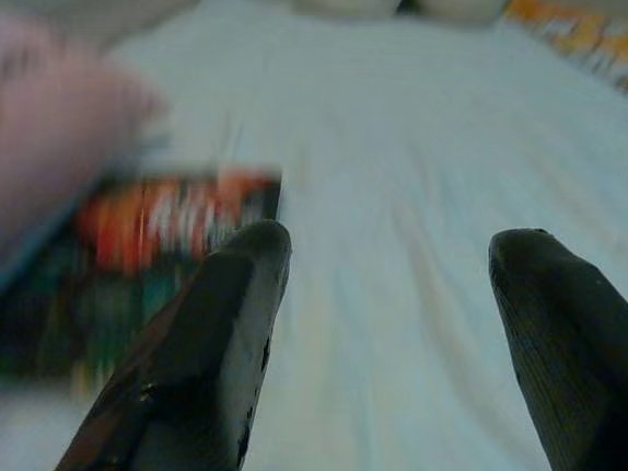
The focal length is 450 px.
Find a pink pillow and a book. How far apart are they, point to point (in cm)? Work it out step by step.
Pink pillow: pixel (73, 110), depth ≈ 28.7 cm
Book: pixel (137, 240), depth ≈ 29.9 cm
Offset in the image plane ≈ 9.3 cm
Depth offset = 29.9 − 28.7 = 1.2 cm
Straight-line distance = √(offset in the image plane² + depth offset²) = √(9.3² + 1.2²) = 9.4 cm
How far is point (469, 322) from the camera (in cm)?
29.0
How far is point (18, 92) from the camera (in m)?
0.258
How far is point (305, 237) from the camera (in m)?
0.341
